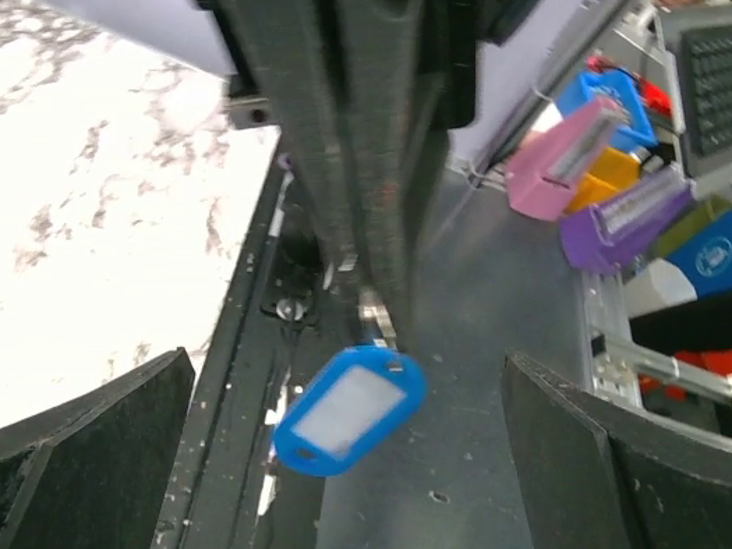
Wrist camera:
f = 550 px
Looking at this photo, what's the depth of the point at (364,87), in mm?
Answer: 117 mm
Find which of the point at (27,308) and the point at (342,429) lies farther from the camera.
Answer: the point at (27,308)
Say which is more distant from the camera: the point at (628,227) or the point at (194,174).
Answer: the point at (628,227)
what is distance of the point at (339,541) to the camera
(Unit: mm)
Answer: 532 mm
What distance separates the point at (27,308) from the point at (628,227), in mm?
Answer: 802 mm
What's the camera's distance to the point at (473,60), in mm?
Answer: 157 mm
